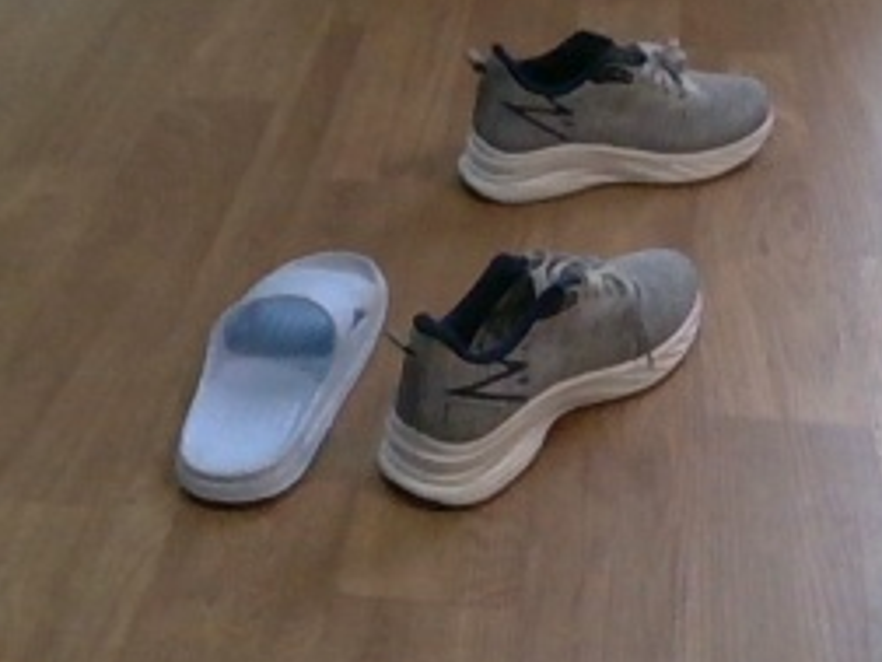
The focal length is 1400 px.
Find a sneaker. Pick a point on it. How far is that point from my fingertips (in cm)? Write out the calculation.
Where the fingertips would meet: pixel (555, 589), depth: about 10.0 cm
Sneaker: pixel (558, 331), depth: about 87.8 cm
Ahead = object depth - fingertip depth = 87.8 - 10.0 = 77.8 cm
Right of the fingertips: about 6.3 cm
Down from the fingertips: about 1.2 cm
Straight-line distance = sqrt(ahead^2 + right^2 + down^2) = sqrt(77.8^2 + 6.3^2 + 1.2^2) = 78.1 cm
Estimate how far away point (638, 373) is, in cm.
91.8
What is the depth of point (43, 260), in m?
1.07
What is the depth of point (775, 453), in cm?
88.0
